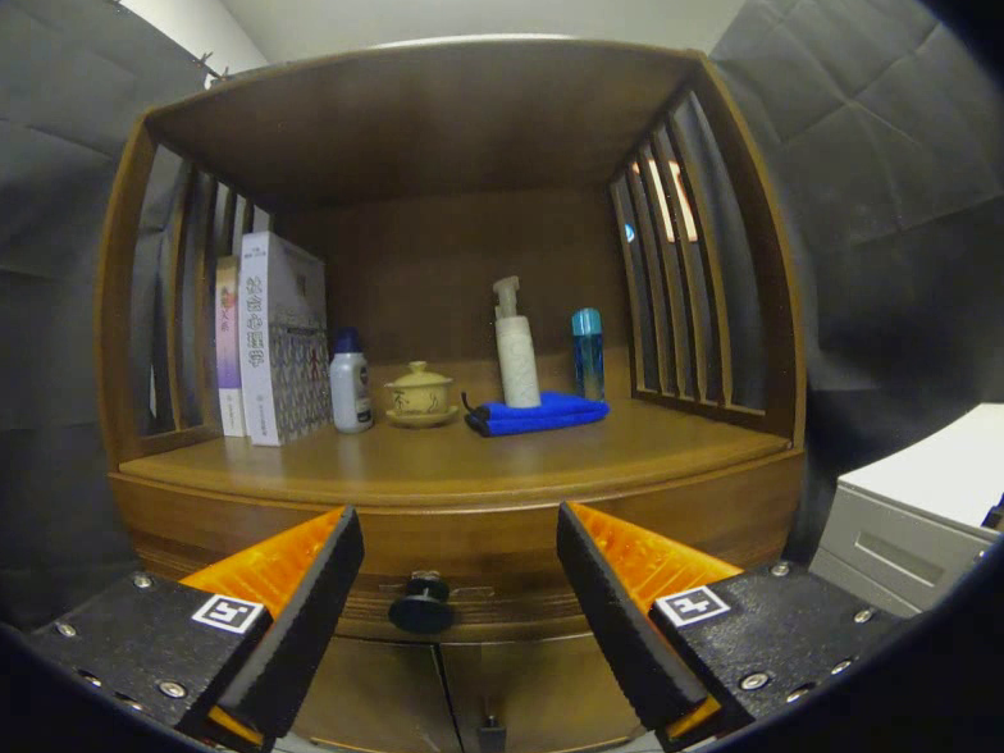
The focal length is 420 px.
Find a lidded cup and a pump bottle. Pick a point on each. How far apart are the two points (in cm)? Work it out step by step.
Lidded cup: pixel (420, 393), depth ~ 47.6 cm
Pump bottle: pixel (516, 348), depth ~ 52.1 cm
Difference in the image plane ~ 13.0 cm
Depth difference = 52.1 - 47.6 = 4.5 cm
Total distance = sqrt(difference in the image plane**2 + depth difference**2) = sqrt(13.0**2 + 4.5**2) = 13.8 cm
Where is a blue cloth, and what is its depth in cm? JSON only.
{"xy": [537, 414], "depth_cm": 42.7}
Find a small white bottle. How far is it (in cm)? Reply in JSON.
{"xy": [350, 383], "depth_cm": 46.7}
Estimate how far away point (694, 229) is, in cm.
38.3
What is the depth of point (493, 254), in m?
0.618
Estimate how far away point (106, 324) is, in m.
0.266
